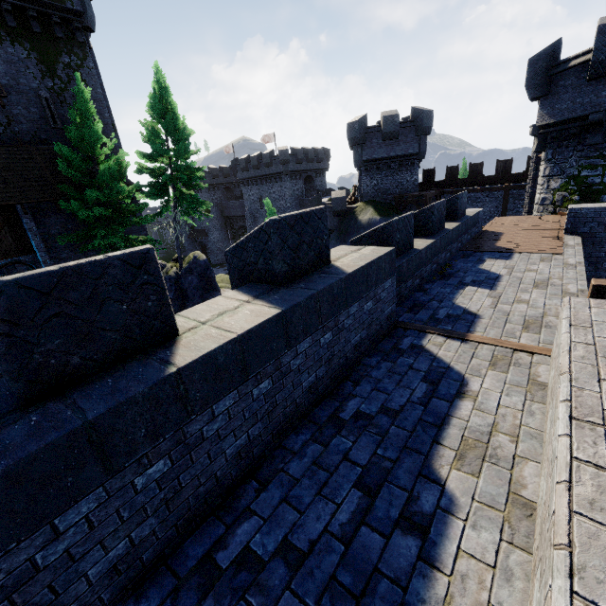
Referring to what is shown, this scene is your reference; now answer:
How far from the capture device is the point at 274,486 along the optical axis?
336 centimetres

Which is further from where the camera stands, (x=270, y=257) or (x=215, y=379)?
(x=270, y=257)

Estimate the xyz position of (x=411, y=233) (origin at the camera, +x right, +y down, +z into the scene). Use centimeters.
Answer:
(291, -187, 813)

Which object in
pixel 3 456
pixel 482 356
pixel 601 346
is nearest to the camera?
pixel 3 456

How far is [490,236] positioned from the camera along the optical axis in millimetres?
12992

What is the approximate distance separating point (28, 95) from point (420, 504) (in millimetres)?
28801

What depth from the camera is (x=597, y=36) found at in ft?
40.1

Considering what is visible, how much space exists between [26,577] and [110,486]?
2.04 ft

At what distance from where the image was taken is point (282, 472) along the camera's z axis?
3.52 metres

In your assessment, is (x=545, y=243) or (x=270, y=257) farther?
(x=545, y=243)

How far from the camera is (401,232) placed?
25.0 ft

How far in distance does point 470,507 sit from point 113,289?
3930 mm

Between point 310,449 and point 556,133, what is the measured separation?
791 inches

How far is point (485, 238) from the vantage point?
42.0 ft

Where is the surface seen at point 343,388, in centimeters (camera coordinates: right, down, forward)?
(64, 135, 479)

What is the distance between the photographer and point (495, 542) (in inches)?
103

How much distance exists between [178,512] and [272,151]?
4577cm

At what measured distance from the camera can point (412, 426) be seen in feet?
12.8

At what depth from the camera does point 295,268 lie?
466cm

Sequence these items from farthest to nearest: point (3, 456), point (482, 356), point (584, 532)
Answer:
point (482, 356), point (3, 456), point (584, 532)

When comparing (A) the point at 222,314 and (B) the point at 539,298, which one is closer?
(A) the point at 222,314

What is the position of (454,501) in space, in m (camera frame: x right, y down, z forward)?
(1.49, 1.96, 2.99)

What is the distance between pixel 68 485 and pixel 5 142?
25946mm
